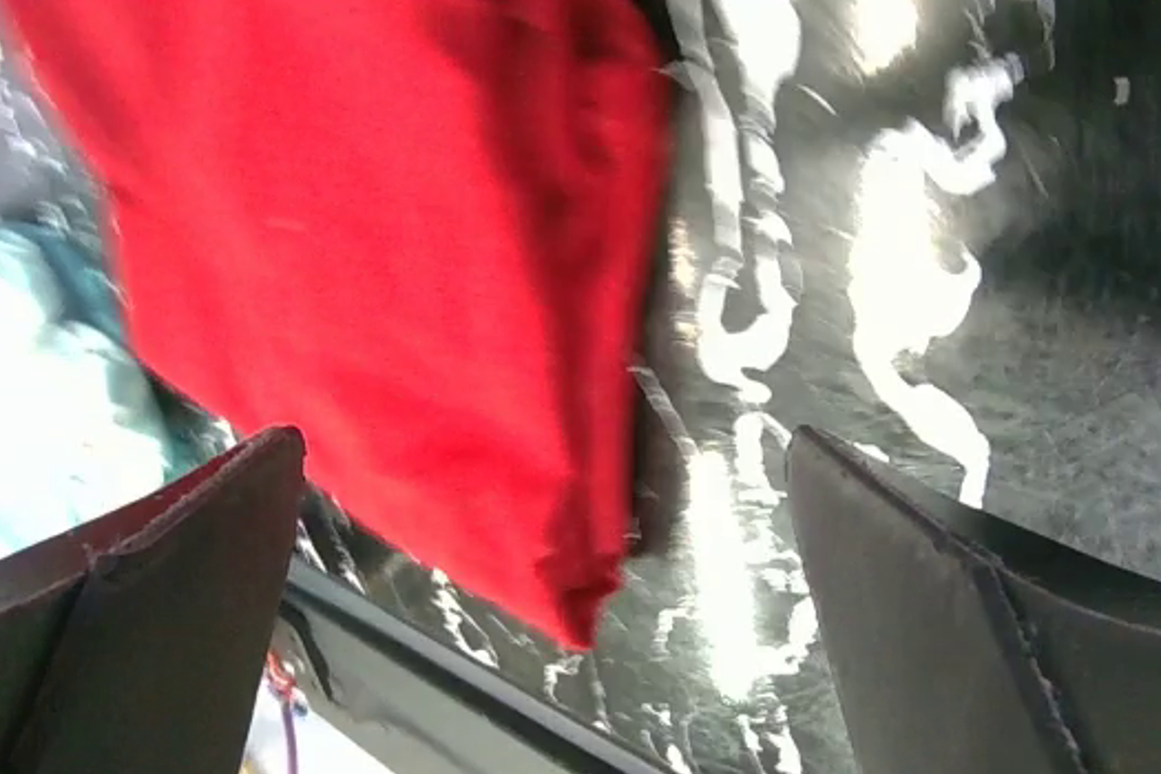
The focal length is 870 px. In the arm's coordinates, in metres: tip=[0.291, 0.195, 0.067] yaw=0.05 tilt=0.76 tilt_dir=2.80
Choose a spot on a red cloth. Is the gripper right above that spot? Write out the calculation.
Red cloth: at (370, 122)
Where the gripper would land: (747, 287)
Offset right in the picture ≈ -0.081 m
Offset up in the picture ≈ 0.028 m
Picture right, in the arm's axes = (cos(yaw), sin(yaw)) = (cos(0.05), sin(0.05)) = (0.999, 0.050)
Picture up, in the arm's axes = (-sin(yaw), cos(yaw)) = (-0.050, 0.999)
Move = offset right · picture right + offset up · picture up = -0.081 · (0.999, 0.050) + 0.028 · (-0.050, 0.999) = (-0.082, 0.024) m
Goal = tip + move = (0.291, 0.195) + (-0.082, 0.024) = (0.209, 0.219) m
Distance to move = √((-0.082)² + 0.024²) = 0.085 m
Lined up (within 0.02 m)? 0.085 ≥ 0.02, so no
